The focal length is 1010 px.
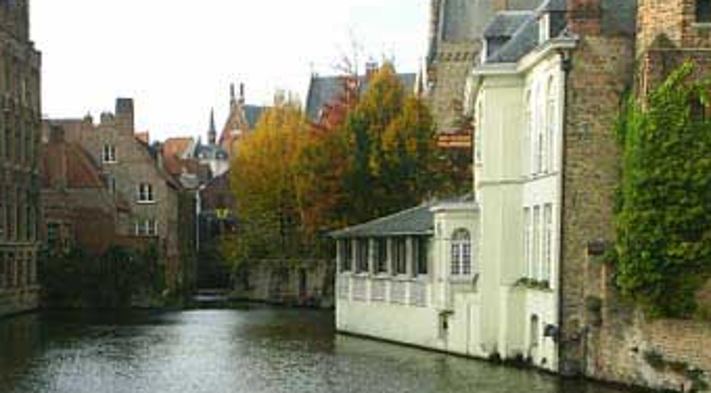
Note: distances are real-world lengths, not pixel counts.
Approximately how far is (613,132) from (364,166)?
2656 centimetres

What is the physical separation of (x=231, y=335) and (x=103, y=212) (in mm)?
24742

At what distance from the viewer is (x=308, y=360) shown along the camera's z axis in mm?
34304

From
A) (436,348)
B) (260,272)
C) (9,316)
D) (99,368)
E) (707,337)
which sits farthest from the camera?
(260,272)

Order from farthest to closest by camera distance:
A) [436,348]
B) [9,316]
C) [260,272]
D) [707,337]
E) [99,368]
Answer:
[260,272] → [9,316] → [436,348] → [99,368] → [707,337]

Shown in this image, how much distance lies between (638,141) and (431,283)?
12.1 m

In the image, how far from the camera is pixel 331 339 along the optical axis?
4188cm

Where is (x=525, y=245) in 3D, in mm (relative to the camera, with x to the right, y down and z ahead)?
(5701, 1666, 34543)

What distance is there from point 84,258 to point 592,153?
3712 cm

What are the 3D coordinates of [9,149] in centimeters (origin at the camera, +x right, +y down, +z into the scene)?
(-1895, -259, 5398)

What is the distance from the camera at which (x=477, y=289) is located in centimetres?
3535

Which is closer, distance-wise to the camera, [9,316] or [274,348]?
[274,348]

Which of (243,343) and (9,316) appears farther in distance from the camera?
(9,316)

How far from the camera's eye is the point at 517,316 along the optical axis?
33.8 metres

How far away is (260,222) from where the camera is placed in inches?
2613

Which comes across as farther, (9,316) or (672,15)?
(9,316)

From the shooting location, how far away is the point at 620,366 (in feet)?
92.7

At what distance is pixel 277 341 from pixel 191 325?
9452 mm

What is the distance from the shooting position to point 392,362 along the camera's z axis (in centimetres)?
3379

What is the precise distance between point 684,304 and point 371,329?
1760cm

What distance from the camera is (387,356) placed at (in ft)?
117

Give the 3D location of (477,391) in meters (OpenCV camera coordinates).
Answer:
(3.27, 5.27, 27.40)

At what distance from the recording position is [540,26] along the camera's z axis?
34.0 meters
